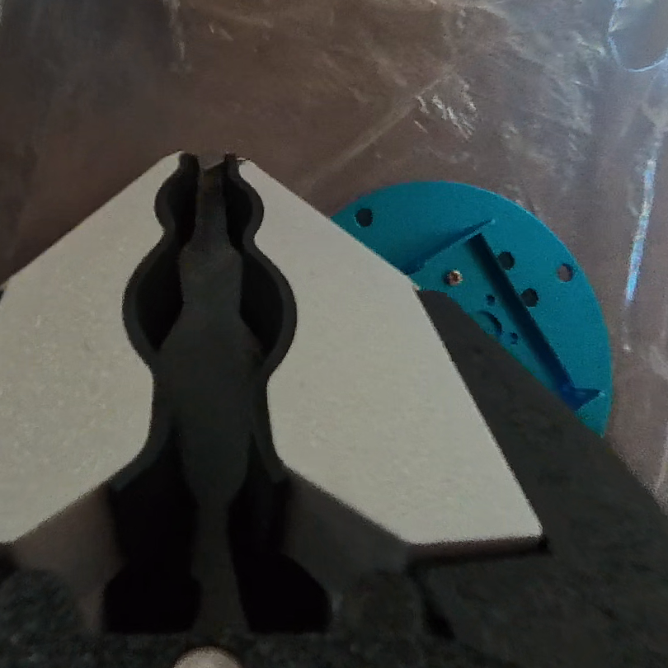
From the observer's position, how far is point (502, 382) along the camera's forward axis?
0.09m

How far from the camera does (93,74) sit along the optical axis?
0.14 m

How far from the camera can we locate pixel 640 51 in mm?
189

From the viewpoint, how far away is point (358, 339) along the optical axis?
9.0cm

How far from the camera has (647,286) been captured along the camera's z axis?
18.3 centimetres

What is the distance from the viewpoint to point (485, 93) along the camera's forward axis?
0.17 metres
